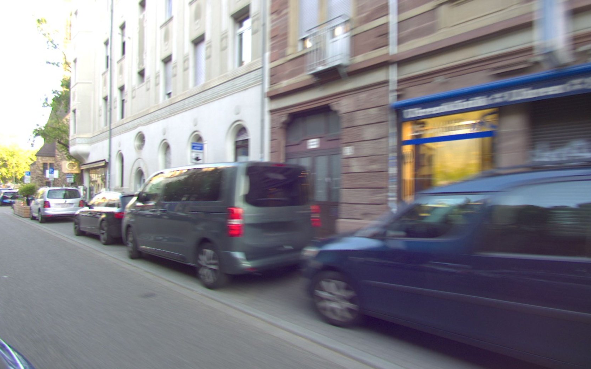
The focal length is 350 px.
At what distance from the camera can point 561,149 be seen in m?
5.66

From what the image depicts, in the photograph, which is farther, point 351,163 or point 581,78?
point 351,163

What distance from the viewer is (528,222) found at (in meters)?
2.65

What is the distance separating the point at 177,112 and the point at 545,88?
13.2 meters

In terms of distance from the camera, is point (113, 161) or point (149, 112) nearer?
point (149, 112)

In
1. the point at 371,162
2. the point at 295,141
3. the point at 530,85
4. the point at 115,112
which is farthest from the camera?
the point at 115,112

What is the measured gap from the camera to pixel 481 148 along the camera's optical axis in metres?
6.94

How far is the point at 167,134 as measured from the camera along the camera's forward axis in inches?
623

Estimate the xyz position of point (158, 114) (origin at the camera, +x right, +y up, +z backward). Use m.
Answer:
(-6.40, 3.17, -16.56)

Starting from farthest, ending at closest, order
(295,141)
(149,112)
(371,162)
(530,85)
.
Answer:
(149,112) > (295,141) > (371,162) > (530,85)

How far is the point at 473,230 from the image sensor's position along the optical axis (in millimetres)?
2745

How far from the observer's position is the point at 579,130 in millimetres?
5488

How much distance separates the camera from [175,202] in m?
5.96

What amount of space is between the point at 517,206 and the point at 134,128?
19359mm

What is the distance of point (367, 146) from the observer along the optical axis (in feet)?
25.9

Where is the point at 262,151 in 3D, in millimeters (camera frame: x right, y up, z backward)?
(-1036, 997, -10908)

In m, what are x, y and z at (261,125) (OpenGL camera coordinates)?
(-1.05, 1.77, -10.92)

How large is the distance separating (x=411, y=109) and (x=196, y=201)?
453 centimetres

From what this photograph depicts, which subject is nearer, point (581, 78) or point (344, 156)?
point (581, 78)

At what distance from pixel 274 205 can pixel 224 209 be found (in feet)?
2.41

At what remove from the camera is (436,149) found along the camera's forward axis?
24.8ft

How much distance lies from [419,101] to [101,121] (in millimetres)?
22549

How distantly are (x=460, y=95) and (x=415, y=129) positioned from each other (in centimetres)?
112
